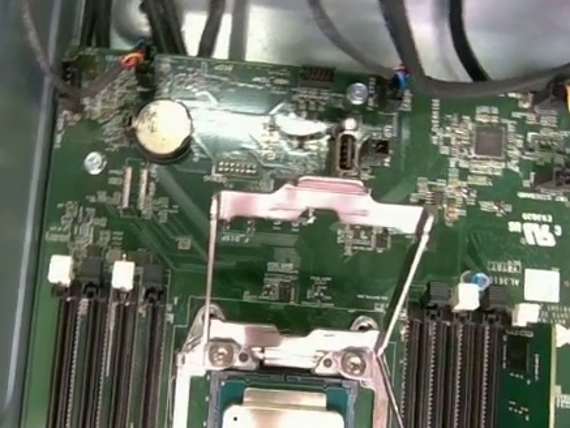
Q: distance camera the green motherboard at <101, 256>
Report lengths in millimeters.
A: 179 millimeters, roughly.
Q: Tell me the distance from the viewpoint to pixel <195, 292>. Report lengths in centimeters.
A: Approximately 18.2 centimeters.
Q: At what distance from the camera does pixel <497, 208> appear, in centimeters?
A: The camera is 20.3 centimeters from pixel <497, 208>.
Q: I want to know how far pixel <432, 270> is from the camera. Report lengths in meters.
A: The depth is 0.195 meters.
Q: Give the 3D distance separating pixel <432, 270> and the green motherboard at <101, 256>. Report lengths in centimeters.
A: I get 12.1 centimeters.
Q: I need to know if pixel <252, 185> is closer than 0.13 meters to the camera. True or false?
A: False.
